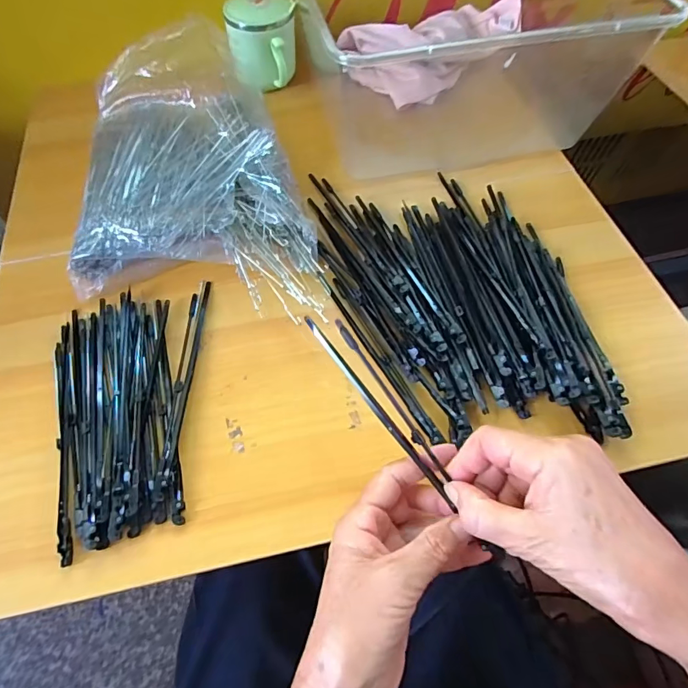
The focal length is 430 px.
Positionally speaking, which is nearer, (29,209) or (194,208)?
(194,208)

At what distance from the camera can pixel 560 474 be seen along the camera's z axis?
0.23m

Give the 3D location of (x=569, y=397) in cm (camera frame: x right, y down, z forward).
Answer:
(16.4, 3.9, 33.1)

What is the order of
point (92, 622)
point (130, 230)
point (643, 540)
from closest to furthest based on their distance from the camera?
point (643, 540), point (130, 230), point (92, 622)

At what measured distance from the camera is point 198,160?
39.9cm

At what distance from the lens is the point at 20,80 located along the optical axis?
0.57 metres

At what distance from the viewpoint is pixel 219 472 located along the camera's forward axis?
311mm

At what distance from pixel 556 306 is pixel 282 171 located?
0.928ft

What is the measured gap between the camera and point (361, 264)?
15.39 inches

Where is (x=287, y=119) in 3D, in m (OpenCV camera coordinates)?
(-0.069, -0.271, 0.510)

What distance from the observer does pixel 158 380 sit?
0.34 metres

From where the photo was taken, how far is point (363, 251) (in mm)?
399

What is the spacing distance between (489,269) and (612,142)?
2.937 feet

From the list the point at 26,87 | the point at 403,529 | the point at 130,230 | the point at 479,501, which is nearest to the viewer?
the point at 479,501

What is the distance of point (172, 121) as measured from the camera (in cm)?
41.0

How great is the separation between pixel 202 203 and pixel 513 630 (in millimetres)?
435

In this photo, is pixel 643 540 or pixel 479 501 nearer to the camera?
pixel 643 540

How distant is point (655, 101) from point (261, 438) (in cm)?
89.5

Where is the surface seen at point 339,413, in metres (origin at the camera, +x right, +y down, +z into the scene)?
(-0.005, 0.054, 0.336)

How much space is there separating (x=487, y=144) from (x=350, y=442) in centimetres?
36.7

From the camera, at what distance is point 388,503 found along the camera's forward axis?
27.5 centimetres

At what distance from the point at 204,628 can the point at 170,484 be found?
0.392 ft

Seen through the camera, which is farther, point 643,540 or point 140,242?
point 140,242
